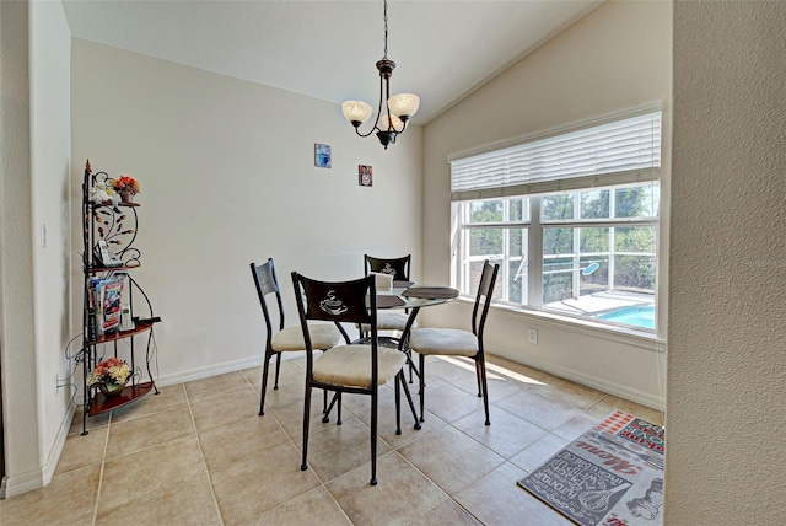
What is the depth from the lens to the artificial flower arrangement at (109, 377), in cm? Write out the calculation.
Edge pixels: (89, 374), (131, 374)
Real size across the line of sight ≈ 27.3 cm
Size in the image = 131 - 89 = 42 px
Focal length ≈ 360 px
Distance from the camera = focal length × real size / size in the image = 360 × 27.3 / 42 = 234.0 cm
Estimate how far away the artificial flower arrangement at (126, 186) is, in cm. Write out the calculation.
Edge pixels: (108, 182), (140, 187)
Real size across the line of sight ≈ 21.0 cm
Size in the image = √((140 - 108)² + (187 - 182)²) = 32 px
Distance from the camera = focal length × real size / size in the image = 360 × 21.0 / 32 = 236.2 cm
